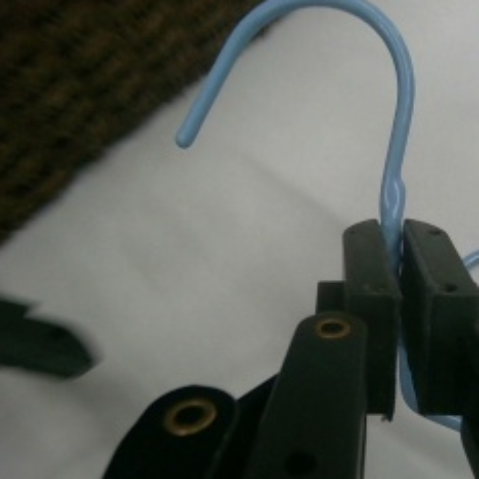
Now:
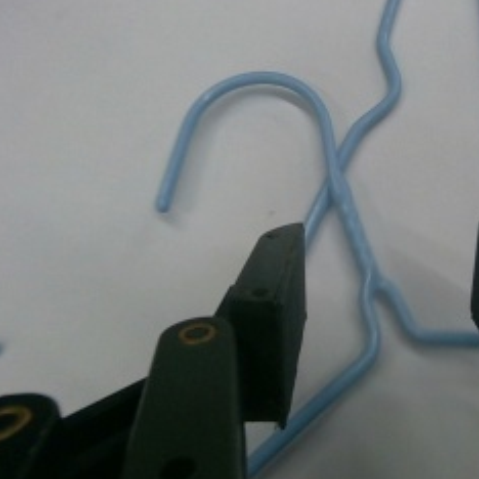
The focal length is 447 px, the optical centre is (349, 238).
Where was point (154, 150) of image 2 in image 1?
out of view
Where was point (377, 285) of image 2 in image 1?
out of view
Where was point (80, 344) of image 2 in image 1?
out of view
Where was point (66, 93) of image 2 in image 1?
out of view
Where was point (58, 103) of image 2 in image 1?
out of view
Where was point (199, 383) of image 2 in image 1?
on the gripper
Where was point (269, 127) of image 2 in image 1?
out of view
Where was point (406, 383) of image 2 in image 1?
out of view
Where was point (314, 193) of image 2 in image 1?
out of view
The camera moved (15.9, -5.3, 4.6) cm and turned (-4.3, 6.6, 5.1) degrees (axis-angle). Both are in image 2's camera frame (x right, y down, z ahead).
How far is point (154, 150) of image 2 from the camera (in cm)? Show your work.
Match in image 1: out of view, so can't triangulate
Depth by eye ≈ 15.0 cm
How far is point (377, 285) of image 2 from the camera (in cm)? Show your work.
Match in image 1: out of view, so can't triangulate
Depth by eye ≈ 13.3 cm
